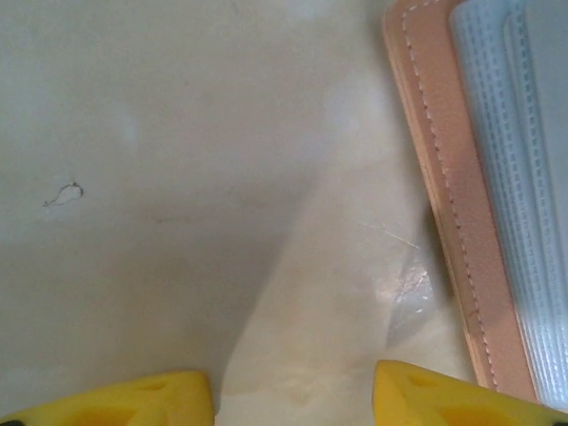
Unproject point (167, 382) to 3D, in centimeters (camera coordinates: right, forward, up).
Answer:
(-2.2, 7.7, -3.2)

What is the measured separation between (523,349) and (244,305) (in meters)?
0.066

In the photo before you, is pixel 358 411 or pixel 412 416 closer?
pixel 412 416

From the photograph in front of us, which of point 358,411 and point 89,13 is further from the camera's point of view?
point 358,411

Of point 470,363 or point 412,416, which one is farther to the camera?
point 470,363

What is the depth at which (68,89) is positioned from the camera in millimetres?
73

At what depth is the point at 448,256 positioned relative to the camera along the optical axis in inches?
3.61

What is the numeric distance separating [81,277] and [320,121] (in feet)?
0.182

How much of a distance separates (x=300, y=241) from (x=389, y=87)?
36 millimetres

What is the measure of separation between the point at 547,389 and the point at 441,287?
0.036 m

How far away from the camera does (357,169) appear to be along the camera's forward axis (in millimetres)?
87

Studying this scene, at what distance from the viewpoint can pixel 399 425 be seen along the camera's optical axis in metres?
0.074

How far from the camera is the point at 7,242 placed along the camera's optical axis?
75 mm

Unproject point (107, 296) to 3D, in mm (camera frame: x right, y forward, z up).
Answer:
(-34, 80, -16)

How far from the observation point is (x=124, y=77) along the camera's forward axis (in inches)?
2.96

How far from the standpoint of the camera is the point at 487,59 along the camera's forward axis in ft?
0.259

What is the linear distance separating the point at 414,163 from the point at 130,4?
6.3cm

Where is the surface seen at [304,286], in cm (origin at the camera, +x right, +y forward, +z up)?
(0.4, 8.8, -1.6)

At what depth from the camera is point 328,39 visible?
0.268 feet

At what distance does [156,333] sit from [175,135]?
4.0 centimetres

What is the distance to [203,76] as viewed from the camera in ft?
0.255
